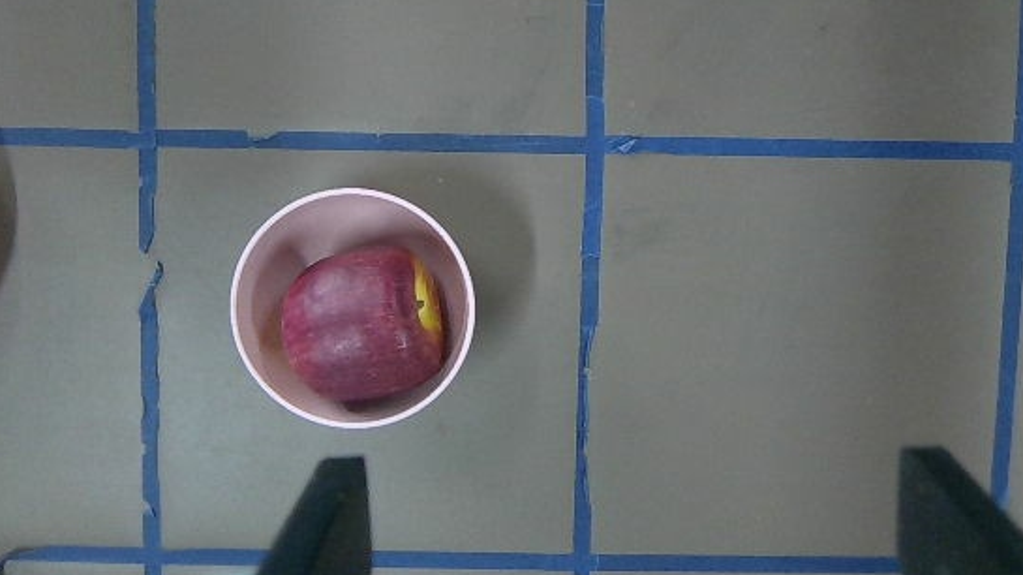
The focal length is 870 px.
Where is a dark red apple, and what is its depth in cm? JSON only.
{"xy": [361, 320], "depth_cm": 41.5}
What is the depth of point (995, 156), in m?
0.481
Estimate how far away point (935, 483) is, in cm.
13.2
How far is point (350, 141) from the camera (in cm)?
47.8
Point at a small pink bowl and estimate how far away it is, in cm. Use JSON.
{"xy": [327, 222], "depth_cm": 46.6}
